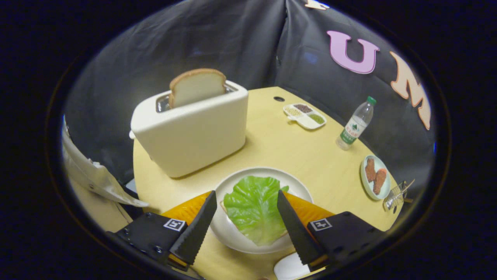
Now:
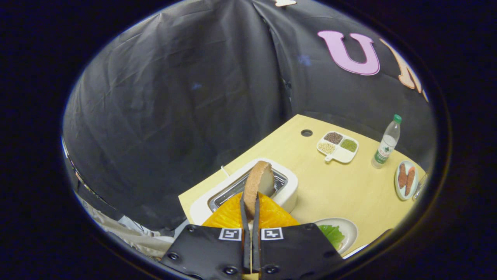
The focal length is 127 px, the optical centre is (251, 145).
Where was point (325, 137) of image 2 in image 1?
[295, 105]
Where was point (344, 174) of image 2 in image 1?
[304, 137]
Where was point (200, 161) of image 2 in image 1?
hidden
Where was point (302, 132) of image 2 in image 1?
[275, 97]
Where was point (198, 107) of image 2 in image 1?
[190, 57]
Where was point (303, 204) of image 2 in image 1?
[254, 148]
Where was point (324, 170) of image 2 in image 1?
[284, 128]
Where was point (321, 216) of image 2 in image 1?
[271, 166]
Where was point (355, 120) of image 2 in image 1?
[332, 106]
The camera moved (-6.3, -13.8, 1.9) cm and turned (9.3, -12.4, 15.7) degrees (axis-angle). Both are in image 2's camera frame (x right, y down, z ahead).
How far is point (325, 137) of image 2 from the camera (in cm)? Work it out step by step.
Same point in image 1: (295, 105)
Lens distortion: too large to triangulate
Depth by eye ~ 46.5 cm
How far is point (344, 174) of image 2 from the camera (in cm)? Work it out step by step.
Same point in image 1: (304, 137)
Lens distortion: too large to triangulate
Depth by eye ~ 32.8 cm
